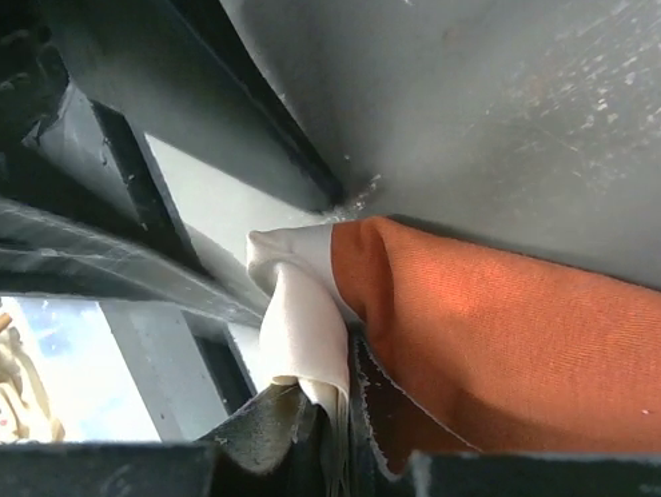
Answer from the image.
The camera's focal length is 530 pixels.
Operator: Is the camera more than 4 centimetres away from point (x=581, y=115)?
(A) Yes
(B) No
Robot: (A) Yes
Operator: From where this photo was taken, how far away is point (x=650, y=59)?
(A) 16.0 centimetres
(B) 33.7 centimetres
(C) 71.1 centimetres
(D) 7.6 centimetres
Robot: (D) 7.6 centimetres
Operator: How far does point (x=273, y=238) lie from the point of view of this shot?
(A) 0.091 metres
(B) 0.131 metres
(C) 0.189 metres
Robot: (B) 0.131 metres
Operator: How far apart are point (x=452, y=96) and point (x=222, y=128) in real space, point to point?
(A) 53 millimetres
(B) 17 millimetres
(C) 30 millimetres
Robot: (A) 53 millimetres
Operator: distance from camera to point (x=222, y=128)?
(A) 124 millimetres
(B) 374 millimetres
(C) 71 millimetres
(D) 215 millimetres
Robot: (A) 124 millimetres
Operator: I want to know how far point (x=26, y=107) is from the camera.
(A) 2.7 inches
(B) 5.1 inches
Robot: (B) 5.1 inches
